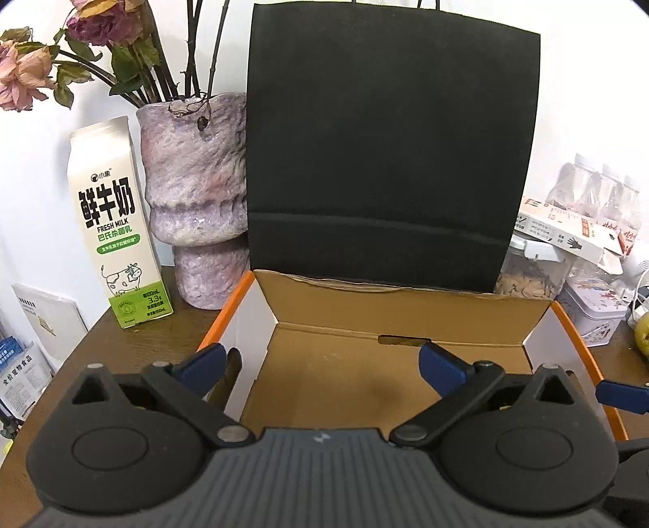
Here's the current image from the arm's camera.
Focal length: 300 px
the surface at [332, 216] distance to camera (mm):
264
3D distance between the surface at [488, 276] and the surface at [462, 336] (mm):
70
Distance (the surface at [128, 305], the surface at [463, 317]) (mm):
363
the surface at [128, 305] z-depth (mm):
292
the surface at [488, 276] distance to camera (mm):
266
